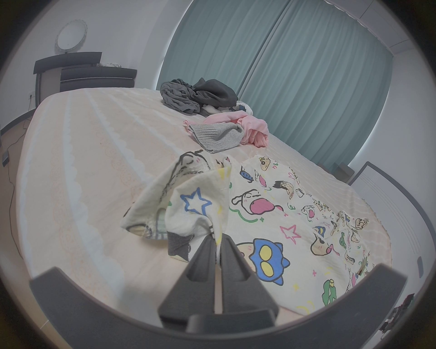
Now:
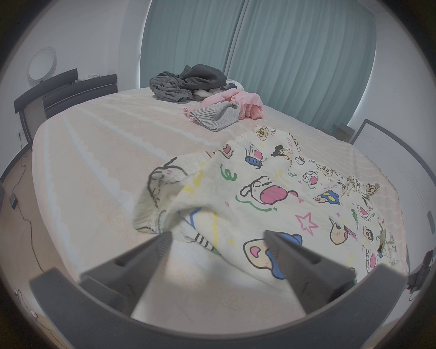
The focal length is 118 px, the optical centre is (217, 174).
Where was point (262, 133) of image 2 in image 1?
[263, 163]
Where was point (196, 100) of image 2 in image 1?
[202, 115]
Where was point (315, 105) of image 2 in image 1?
[319, 142]
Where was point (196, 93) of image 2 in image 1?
[204, 107]
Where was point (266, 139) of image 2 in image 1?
[267, 170]
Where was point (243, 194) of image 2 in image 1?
moved
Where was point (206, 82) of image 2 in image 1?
[216, 99]
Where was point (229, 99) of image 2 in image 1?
[235, 121]
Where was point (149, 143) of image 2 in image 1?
[131, 151]
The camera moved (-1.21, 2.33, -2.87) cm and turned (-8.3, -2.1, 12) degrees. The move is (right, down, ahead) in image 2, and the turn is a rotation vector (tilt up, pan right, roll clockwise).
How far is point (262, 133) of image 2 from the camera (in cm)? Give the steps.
In image 1: (263, 163)
Lens distortion: small
Without the rotation = (263, 163) rotated by (8.3, 2.1, -12) degrees = (264, 135)
Shift in x = 264 - 262 = 2 px, too small to triangulate
Estimated depth ≈ 27.3 cm
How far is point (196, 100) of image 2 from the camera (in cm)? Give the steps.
In image 1: (202, 115)
Lens distortion: too large to triangulate
Estimated depth ≈ 46.6 cm
